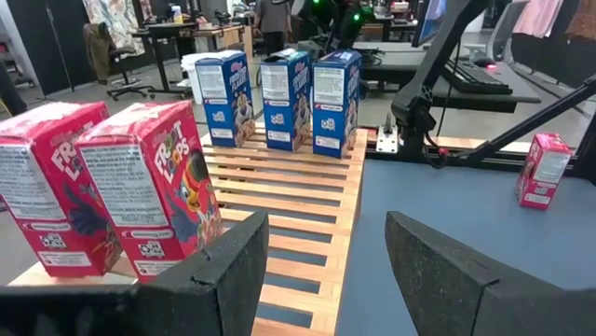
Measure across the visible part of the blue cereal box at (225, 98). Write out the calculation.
Physical span ≈ 7.1 cm
Endpoints: (203, 102), (250, 95)
Apparent span = √((250 - 203)² + (102 - 95)²) = 48 px
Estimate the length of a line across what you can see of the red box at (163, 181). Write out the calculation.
Physical span ≈ 7.7 cm
Endpoints: (107, 208), (205, 163)
Apparent span = √((205 - 107)² + (208 - 163)²) = 108 px
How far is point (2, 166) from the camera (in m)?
0.182
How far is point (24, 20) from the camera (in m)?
3.830
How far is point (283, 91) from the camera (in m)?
0.373
